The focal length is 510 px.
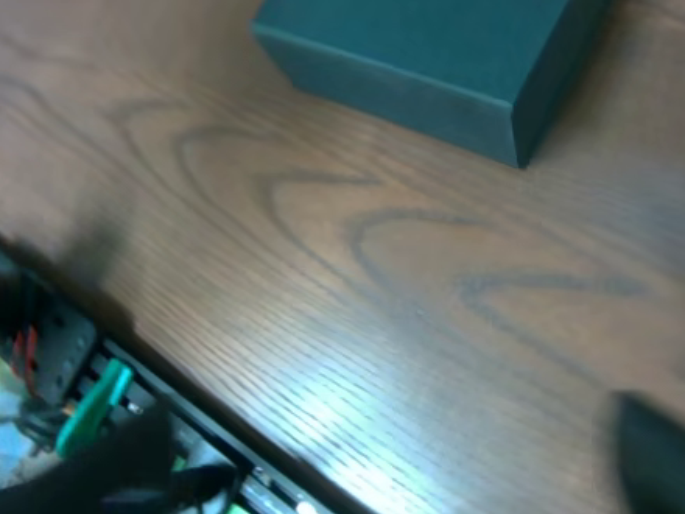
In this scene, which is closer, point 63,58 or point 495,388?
point 495,388

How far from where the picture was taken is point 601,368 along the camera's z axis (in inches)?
11.31

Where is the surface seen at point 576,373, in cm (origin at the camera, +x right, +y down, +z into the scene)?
(14.1, 7.0, 29.2)

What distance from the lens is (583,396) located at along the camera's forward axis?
287mm

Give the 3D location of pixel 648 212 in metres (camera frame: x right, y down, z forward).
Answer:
(0.191, -0.028, 0.298)

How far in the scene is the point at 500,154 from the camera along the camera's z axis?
13.02 inches

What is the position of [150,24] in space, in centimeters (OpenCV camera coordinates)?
(-20.1, -24.5, 54.4)

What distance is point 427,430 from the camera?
0.320m

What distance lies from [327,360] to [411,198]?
13.1 cm

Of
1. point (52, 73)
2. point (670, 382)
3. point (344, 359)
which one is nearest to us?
point (670, 382)

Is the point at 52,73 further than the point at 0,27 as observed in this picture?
No

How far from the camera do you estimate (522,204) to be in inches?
13.08

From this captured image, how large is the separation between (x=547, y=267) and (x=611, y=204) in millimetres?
57

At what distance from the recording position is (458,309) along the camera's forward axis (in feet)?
1.088

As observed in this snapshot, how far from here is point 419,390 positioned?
12.93 inches

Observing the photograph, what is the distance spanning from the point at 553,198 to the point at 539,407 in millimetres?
134

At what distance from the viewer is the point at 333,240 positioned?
38.4 centimetres

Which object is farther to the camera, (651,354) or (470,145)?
(470,145)

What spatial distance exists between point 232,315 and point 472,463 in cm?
20.8

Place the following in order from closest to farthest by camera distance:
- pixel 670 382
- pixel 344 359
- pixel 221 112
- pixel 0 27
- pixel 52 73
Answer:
pixel 670 382 → pixel 344 359 → pixel 221 112 → pixel 52 73 → pixel 0 27

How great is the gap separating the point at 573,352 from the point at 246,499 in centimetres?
23.1

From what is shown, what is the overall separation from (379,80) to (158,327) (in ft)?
0.877

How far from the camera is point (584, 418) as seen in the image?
0.284 meters
